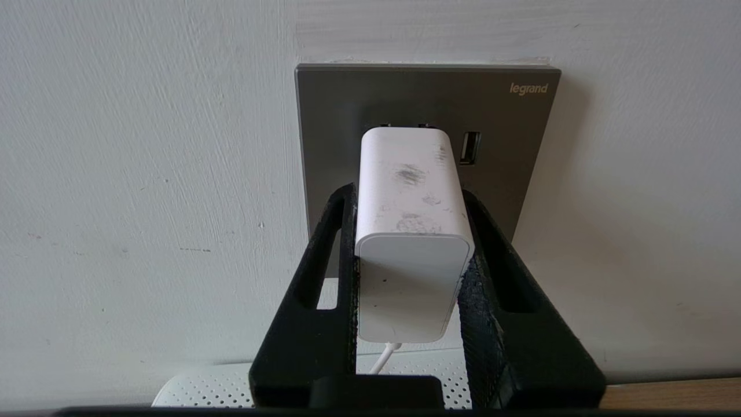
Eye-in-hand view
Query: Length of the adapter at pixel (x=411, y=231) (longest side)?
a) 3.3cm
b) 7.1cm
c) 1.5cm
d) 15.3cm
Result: b)
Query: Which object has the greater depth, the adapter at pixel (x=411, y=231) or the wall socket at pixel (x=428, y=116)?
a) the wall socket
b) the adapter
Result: a)
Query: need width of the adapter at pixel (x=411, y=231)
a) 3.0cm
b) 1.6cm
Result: a)
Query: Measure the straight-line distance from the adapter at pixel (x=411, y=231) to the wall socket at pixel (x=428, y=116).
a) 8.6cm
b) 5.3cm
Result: b)
